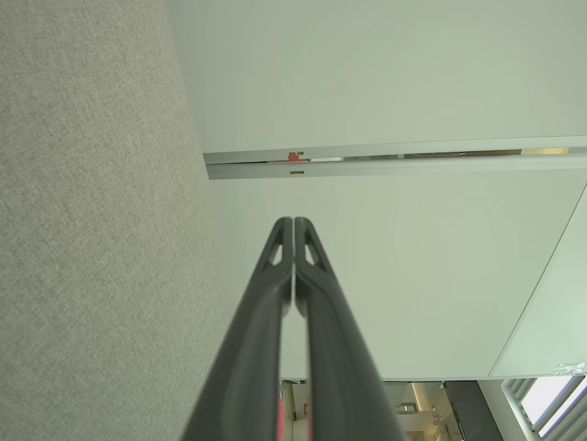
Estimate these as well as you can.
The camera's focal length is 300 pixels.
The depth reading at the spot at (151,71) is 27.1 cm.
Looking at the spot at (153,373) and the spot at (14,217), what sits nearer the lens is the spot at (14,217).
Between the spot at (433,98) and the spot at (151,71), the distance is 59.4 cm.
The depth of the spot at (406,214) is 81.6 cm.
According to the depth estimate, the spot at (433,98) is 64.6 cm from the camera.
